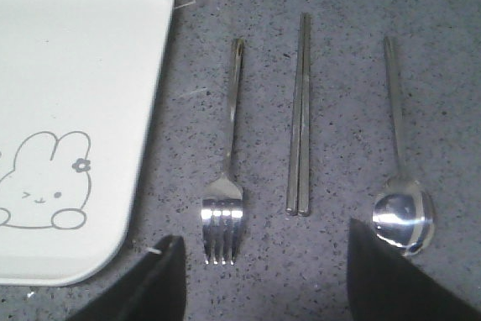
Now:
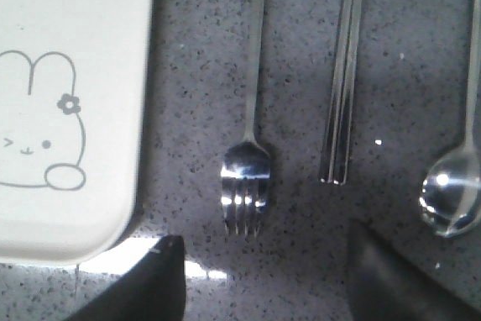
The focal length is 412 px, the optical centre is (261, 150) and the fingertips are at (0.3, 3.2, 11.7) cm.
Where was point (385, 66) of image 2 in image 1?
[332, 131]
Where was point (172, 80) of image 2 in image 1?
[166, 147]
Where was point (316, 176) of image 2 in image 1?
[284, 211]
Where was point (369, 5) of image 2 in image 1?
[315, 95]
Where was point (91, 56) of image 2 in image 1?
[103, 132]
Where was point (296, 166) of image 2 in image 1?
[267, 204]
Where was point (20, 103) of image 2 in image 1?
[42, 167]
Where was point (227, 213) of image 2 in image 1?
[207, 241]
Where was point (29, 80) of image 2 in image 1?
[53, 150]
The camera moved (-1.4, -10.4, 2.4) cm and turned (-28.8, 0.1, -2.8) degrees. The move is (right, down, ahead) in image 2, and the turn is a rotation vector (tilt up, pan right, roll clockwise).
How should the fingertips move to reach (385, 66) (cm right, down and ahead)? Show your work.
In image 1: (332, 131)
Lens distortion: small
Without the rotation = (332, 131) rotated by (28.8, -0.1, 2.8) degrees = (350, -97)
Disparity in y = -97 - 66 = -163 px
Pixels from centre = -97 - 150 = -247 px
Depth = (focal length * move down - pixels from centre * move ahead) / disparity = (412 * (-10.4) - (-247) * 2.4) / (-163) = (-4284.8 - (-592.8)) / (-163) = -3692 / (-163) = 22.7 cm
Right of the camera = (x - centre x) * depth / focal length = (385 - 261) * 22.7 / 412 = 6.8 cm
Down from the camera = (y - centre y) * depth / focal length = (66 - 150) * 22.7 / 412 = -4.6 cm
From the fingertips = (right, down, depth) - fingertips = (6.8, -4.6, 22.7) - (0.3, 3.2, 11.7) = (6.5, -7.8, 11.0) cm
Between the fingers? no
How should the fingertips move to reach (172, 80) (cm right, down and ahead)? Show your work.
In image 1: (166, 147)
Lens distortion: small
Without the rotation = (166, 147) rotated by (28.8, -0.1, 2.8) degrees = (157, -86)
Disparity in y = -86 - 80 = -166 px
Pixels from centre = -86 - 150 = -236 px
Depth = (focal length * move down - pixels from centre * move ahead) / disparity = (412 * (-10.4) - (-236) * 2.4) / (-166) = (-4284.8 - (-566.4)) / (-166) = -3718.4 / (-166) = 22.4 cm
Right of the camera = (x - centre x) * depth / focal length = (172 - 261) * 22.4 / 412 = -4.8 cm
Down from the camera = (y - centre y) * depth / focal length = (80 - 150) * 22.4 / 412 = -3.8 cm
From the fingertips = (right, down, depth) - fingertips = (-4.8, -3.8, 22.4) - (0.3, 3.2, 11.7) = (-5.1, -7.0, 10.7) cm
Between the fingers? no
